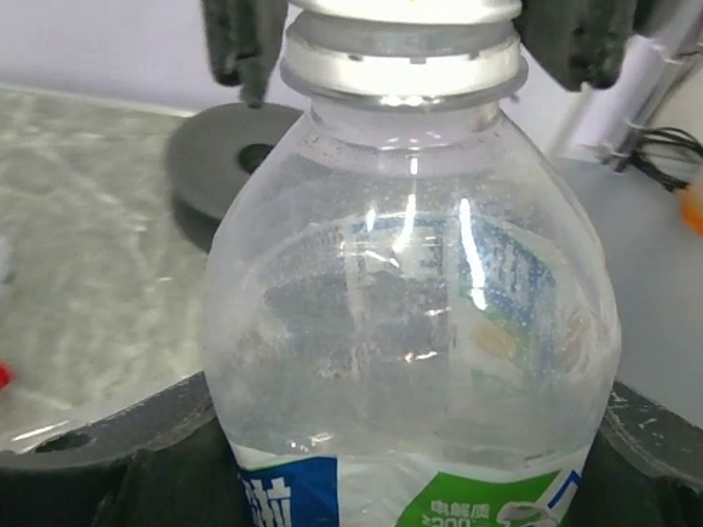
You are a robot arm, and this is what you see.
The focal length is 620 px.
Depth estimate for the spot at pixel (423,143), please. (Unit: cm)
7.6 centimeters
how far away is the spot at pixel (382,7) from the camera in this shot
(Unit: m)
0.067 meters
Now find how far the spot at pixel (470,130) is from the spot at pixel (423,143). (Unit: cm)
0.6 centimeters
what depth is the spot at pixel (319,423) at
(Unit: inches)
3.2 inches
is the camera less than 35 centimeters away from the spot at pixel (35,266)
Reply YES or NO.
NO
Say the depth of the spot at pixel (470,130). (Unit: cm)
7.7 centimeters
